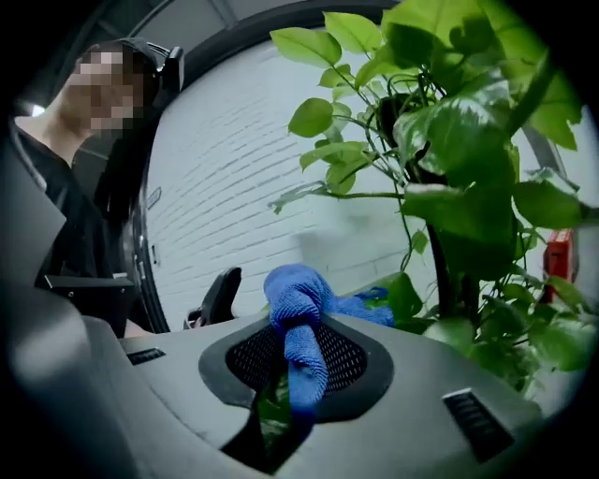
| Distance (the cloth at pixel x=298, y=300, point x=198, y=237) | 0.86m |
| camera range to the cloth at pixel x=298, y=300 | 0.08m |
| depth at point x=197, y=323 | 0.17m |
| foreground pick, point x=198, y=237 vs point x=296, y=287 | point x=296, y=287 |
